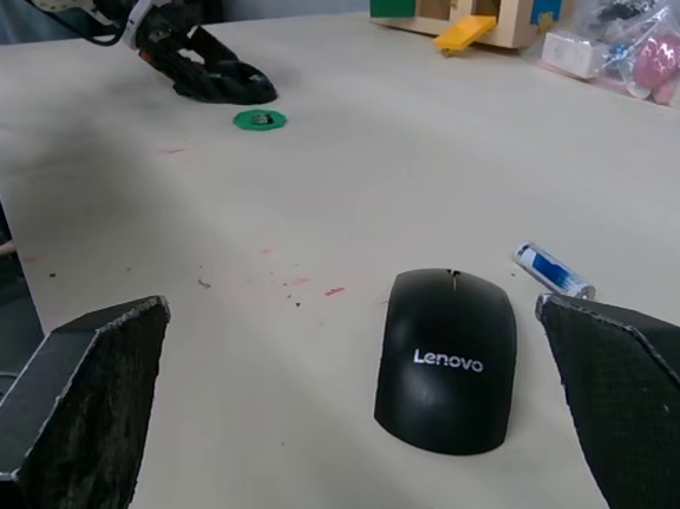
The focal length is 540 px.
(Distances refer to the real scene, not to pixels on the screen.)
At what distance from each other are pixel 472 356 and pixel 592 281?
0.121m

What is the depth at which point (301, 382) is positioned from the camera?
23.0 centimetres

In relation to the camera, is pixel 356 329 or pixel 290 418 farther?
pixel 356 329

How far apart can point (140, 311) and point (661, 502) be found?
0.080m

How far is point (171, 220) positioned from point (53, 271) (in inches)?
3.05

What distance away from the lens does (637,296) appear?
0.942 ft

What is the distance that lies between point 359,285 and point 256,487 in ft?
0.418

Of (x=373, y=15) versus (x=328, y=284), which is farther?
(x=373, y=15)

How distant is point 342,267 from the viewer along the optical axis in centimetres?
30.2

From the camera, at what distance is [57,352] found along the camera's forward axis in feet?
0.220

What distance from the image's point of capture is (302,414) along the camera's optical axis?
21.5 cm

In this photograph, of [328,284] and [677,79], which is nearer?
[328,284]

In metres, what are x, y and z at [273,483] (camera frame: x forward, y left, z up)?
(0.187, 0.024, -0.081)

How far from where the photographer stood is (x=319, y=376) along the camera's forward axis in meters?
0.234

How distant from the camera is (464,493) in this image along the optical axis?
0.612ft

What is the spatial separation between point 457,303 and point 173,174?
246mm

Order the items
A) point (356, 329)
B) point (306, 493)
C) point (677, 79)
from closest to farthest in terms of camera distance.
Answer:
point (306, 493) < point (356, 329) < point (677, 79)

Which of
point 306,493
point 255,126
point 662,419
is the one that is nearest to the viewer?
point 662,419

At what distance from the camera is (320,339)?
0.253 meters

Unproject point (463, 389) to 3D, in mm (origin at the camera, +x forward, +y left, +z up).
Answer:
(205, -46, -51)

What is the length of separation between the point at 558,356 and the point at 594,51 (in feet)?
2.077

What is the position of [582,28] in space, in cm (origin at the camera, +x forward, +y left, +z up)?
(69.0, -29.5, 27.6)

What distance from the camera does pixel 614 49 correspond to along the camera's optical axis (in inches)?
24.98
